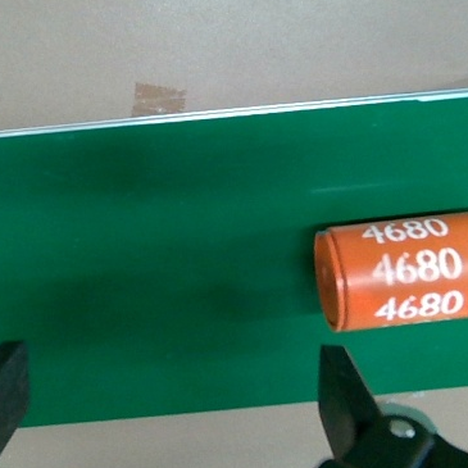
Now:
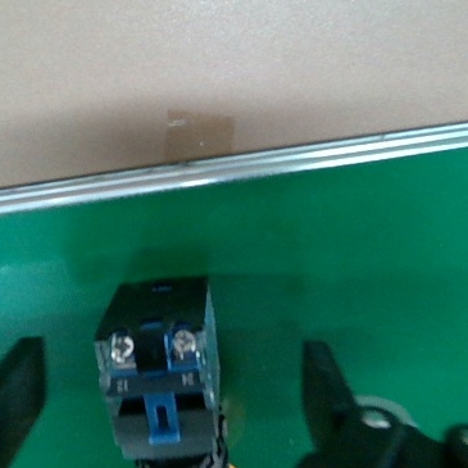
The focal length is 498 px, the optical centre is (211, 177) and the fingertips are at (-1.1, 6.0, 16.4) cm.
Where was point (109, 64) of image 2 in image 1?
[93, 46]
